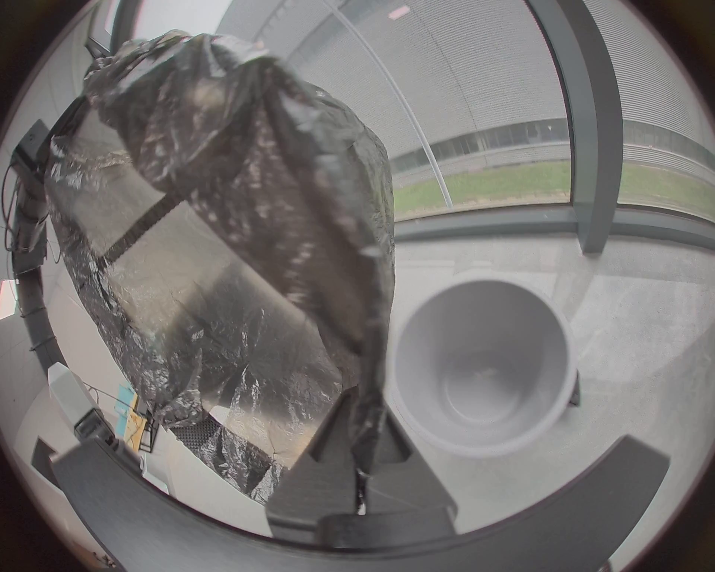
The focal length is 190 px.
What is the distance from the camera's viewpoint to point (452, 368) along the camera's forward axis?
32.6 centimetres
